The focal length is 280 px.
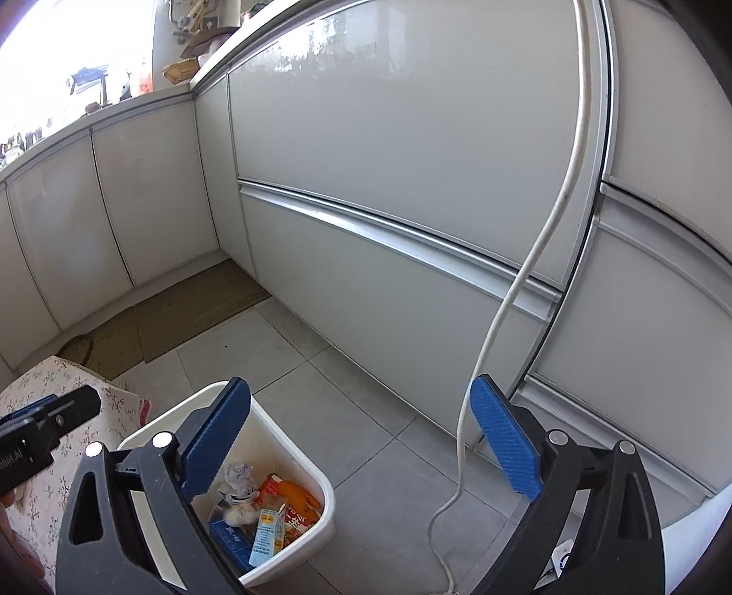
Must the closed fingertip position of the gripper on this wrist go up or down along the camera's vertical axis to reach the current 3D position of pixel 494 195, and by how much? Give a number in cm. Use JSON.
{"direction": "up", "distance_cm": 13.5}

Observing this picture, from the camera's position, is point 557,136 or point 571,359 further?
point 571,359

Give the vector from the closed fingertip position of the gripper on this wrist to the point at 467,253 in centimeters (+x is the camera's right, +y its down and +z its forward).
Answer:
(10.7, -8.7, 14.1)

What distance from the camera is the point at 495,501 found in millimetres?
386

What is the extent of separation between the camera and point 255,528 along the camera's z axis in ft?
1.01

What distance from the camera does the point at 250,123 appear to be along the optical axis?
47.6cm

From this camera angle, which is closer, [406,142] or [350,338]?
[406,142]

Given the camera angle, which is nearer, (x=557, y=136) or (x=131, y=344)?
(x=557, y=136)

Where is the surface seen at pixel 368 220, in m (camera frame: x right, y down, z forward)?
(0.010, -0.108, 0.359)

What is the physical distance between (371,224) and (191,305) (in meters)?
0.81

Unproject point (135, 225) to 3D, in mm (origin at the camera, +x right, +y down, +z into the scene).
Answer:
(-808, -277, 745)

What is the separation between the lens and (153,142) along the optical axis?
2.144ft

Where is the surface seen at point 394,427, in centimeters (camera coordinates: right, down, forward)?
(7.0, 25.7, 54.3)

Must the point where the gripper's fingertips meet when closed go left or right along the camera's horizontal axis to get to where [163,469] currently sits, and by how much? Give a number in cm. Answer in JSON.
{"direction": "left", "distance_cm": 5.2}

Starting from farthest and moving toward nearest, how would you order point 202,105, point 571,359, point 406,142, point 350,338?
1. point 202,105
2. point 350,338
3. point 406,142
4. point 571,359

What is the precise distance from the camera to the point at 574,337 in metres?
0.21

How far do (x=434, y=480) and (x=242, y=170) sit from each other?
801 millimetres

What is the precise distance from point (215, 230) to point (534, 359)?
112.8 centimetres

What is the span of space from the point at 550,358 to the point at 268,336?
0.70 metres

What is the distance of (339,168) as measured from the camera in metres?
0.36

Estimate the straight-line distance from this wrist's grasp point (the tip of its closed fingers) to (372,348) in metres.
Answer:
0.37

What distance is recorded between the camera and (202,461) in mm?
63

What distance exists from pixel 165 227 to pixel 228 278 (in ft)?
1.08

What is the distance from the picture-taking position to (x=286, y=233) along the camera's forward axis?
55.4 centimetres

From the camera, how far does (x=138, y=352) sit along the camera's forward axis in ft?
2.27

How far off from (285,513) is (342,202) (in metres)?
0.45

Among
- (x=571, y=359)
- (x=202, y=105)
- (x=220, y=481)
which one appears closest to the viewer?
(x=571, y=359)
